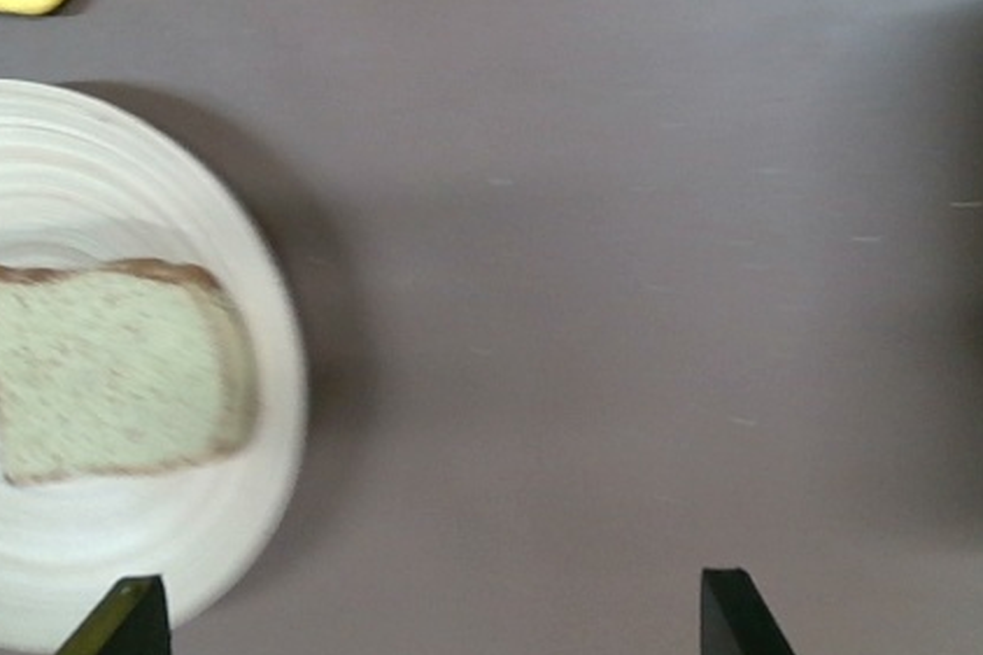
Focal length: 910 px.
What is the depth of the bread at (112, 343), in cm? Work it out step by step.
Actual size ≈ 11.1 cm
Endpoints: (106, 264), (123, 473)
Apparent size = √((123 − 106)² + (473 − 264)²) = 210 px
Distance from the camera = focal length × actual size / apparent size = 910 × 11.1 / 210 = 48.1 cm
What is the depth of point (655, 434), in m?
0.465
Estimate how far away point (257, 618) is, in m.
0.514
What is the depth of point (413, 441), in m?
0.484
